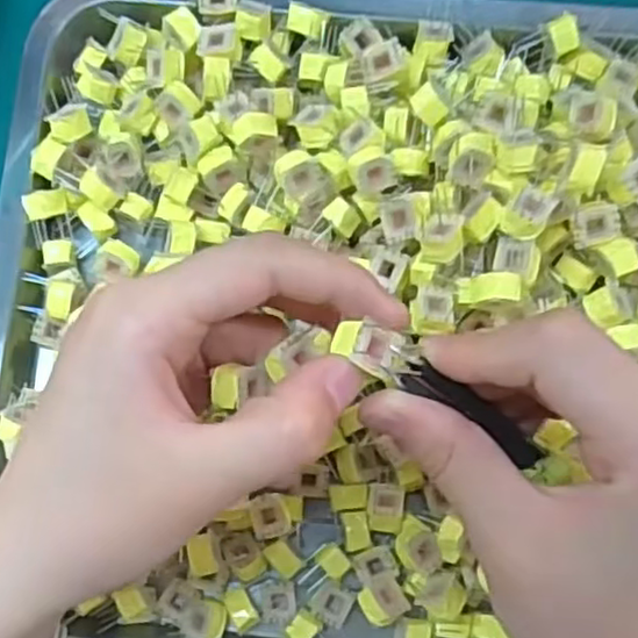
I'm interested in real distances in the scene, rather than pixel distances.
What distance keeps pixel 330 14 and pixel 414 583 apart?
237mm

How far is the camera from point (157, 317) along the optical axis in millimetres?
200

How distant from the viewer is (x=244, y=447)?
198 millimetres

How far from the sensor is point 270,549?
30.7 centimetres

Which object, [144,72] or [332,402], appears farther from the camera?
[144,72]

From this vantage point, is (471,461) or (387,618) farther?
(387,618)

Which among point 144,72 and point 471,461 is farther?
point 144,72

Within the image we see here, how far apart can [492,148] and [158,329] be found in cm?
16.5

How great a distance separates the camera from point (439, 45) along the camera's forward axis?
346 millimetres

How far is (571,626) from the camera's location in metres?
0.204

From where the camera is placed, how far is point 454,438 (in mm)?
216

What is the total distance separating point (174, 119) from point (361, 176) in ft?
0.278

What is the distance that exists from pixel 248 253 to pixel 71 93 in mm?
176

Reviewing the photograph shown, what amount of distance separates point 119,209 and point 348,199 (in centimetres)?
9.6

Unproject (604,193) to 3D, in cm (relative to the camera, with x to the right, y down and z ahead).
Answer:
(10.6, -4.5, 31.8)

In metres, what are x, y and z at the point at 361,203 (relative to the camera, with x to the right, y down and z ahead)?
(0.016, -0.045, 0.325)

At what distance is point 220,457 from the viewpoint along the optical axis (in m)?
0.197

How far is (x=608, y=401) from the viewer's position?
0.188m

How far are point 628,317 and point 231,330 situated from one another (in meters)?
0.154

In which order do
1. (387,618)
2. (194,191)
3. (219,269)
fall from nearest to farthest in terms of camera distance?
(219,269) → (387,618) → (194,191)

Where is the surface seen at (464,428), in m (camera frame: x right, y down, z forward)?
(0.039, 0.031, 0.216)

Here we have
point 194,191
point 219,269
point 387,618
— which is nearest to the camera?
point 219,269

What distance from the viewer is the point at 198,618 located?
29.3 cm
